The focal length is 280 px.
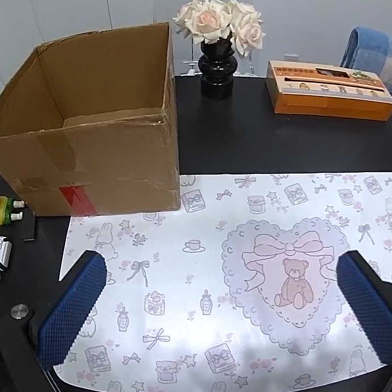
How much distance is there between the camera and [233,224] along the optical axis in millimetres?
464

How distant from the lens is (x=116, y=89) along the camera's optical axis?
54.7 centimetres

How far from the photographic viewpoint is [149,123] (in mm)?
303

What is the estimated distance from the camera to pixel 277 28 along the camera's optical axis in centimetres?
118.0

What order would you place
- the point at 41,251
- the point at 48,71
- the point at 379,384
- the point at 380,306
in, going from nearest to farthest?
the point at 380,306 < the point at 379,384 < the point at 41,251 < the point at 48,71

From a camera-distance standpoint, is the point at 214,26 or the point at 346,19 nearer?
the point at 214,26

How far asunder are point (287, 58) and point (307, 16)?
10.83 inches

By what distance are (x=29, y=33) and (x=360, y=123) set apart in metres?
1.600

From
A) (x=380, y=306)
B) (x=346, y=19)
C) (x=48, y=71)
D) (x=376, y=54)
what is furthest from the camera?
(x=346, y=19)

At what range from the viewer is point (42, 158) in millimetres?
335

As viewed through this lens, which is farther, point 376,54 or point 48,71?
point 376,54

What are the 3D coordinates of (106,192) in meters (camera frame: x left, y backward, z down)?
(0.140, -0.418, -0.004)

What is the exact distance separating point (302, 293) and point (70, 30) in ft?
4.932

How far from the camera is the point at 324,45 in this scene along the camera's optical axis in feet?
4.071

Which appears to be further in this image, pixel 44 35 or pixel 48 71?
pixel 44 35

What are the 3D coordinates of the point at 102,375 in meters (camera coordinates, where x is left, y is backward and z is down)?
(0.146, -0.335, 0.272)

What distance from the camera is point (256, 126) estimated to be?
0.584m

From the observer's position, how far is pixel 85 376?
0.333m

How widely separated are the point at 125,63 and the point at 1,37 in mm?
1312

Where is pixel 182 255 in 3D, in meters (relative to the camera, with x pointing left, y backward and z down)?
(0.022, -0.439, 0.095)

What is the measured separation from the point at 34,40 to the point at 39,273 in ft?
4.505

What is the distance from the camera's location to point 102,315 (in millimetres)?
387

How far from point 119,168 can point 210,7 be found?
0.366m
